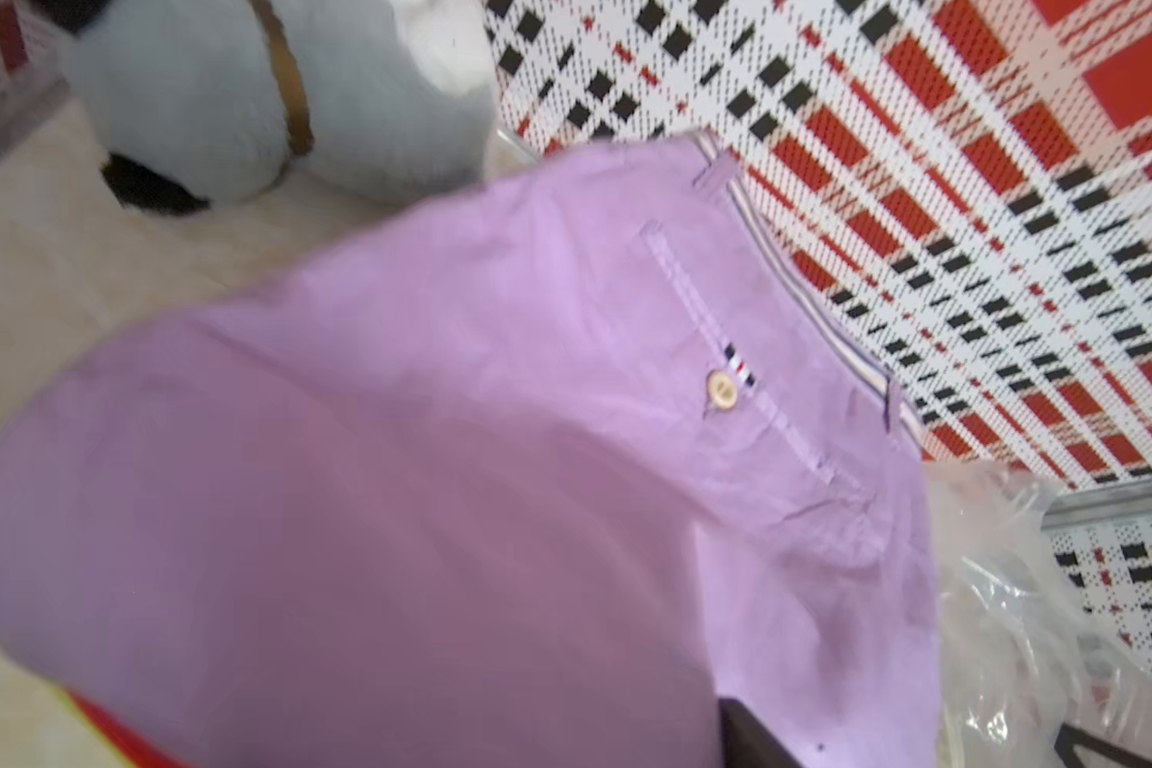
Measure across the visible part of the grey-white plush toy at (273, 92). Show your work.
Actual span ≈ 22.7 cm
Edges: (73, 92), (494, 92)
Span in the image = 494 - 73 = 421 px
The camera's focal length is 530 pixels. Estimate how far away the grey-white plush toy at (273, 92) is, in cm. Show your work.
Depth = focal length · actual span / span in the image = 530 · 22.7 / 421 = 28.6 cm
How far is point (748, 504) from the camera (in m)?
0.206
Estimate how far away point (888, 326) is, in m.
0.638
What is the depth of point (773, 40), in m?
0.429
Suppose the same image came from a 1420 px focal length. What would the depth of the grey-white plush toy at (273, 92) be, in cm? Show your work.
Depth = focal length · actual span / span in the image = 1420 · 22.7 / 421 = 76.6 cm
